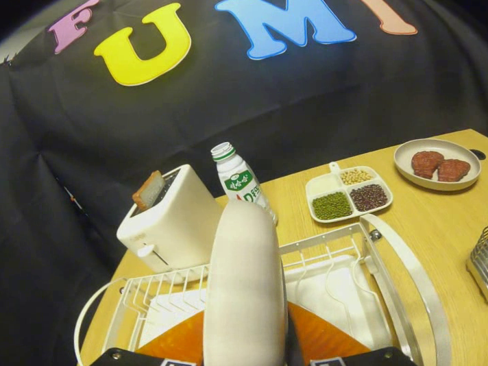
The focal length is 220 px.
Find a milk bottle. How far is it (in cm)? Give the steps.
Location: (239, 179)
Opposite edges: (225, 193), (256, 178)
Apparent size = sqrt((256 - 225)^2 + (193 - 178)^2) = 34 px
Physical size: about 5.7 cm
Distance from the camera = focal length * physical size / apparent size = 220 * 5.7 / 34 = 36.9 cm
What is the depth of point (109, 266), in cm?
83.1
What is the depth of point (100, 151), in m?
0.627
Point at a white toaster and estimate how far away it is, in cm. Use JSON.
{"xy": [171, 225], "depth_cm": 31.2}
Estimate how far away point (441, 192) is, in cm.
32.1
